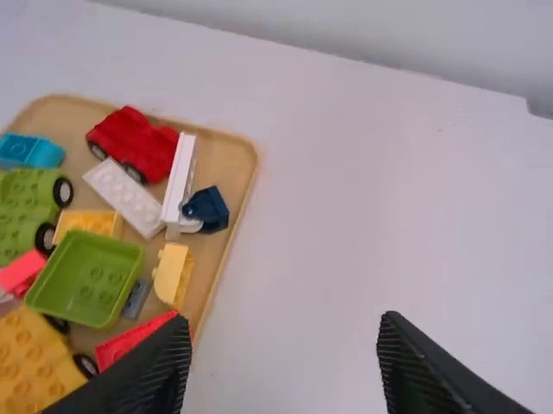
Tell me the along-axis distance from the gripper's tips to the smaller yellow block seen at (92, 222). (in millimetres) ~190 millimetres.
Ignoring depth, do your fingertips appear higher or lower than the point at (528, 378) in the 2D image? Higher.
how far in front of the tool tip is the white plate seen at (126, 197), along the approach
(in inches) ~8.7 inches.
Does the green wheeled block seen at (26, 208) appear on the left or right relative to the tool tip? Left.
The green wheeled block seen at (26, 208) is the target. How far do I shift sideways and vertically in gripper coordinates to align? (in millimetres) Left 229 millimetres; down 56 millimetres.
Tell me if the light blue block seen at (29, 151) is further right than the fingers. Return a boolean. False
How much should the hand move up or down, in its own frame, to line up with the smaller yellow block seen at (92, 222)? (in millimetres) Down 66 millimetres.
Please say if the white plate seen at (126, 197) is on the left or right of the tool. Left.
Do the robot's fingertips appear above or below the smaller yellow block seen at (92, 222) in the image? Below.
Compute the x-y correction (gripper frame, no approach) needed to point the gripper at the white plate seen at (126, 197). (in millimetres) Left 149 millimetres; down 56 millimetres.
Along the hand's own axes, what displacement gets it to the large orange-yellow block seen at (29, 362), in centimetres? Left 18.2 centimetres; down 13.0 centimetres; forward 9.6 centimetres.
